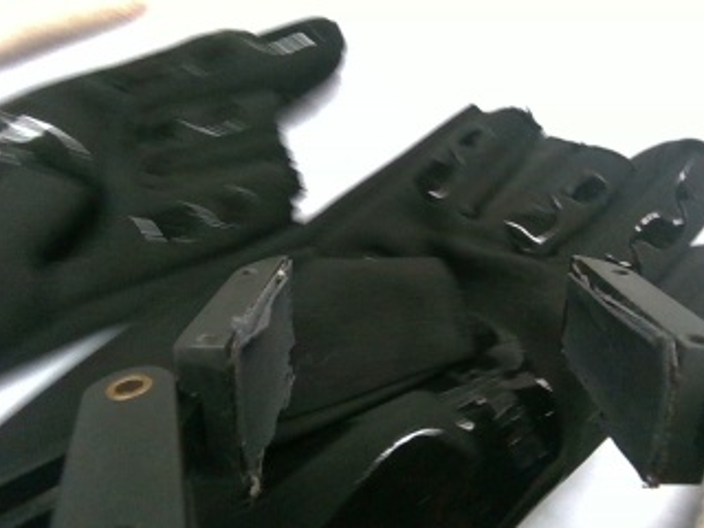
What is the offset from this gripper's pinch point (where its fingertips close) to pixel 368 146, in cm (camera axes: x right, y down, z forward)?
(-1.2, -4.6, 5.1)

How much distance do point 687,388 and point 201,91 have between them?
154 mm

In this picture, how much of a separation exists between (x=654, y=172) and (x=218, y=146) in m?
0.134

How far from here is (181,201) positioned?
14.1 cm

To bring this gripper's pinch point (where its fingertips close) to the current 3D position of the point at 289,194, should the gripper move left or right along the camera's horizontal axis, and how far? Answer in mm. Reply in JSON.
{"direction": "left", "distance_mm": 36}

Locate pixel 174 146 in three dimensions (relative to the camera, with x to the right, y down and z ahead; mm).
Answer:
(-54, -36, 150)

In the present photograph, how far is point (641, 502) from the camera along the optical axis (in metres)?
0.113

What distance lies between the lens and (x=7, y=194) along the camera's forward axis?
0.136 meters

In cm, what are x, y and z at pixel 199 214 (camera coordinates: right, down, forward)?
(-4.3, -1.4, 14.0)

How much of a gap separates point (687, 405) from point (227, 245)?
0.114 metres

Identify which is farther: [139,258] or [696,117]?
[696,117]

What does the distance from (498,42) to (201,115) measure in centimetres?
11.5

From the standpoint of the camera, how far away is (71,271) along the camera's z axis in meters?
0.133

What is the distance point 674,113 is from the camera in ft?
0.537

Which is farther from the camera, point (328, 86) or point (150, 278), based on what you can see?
point (328, 86)

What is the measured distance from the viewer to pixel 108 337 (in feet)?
0.407

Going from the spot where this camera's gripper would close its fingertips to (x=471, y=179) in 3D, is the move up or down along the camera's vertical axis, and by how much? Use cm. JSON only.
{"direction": "up", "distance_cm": 3.2}

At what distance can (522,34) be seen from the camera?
184mm

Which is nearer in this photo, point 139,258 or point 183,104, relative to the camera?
point 139,258

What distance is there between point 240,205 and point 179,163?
0.080 feet

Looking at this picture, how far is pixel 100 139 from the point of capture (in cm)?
14.7

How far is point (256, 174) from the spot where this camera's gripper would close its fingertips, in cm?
6.7

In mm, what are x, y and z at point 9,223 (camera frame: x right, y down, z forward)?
(-90, -11, 132)

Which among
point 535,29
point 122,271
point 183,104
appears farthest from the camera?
point 535,29

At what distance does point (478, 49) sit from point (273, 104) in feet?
0.271

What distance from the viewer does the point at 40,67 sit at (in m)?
0.188

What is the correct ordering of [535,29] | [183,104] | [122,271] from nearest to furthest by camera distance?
[122,271], [183,104], [535,29]
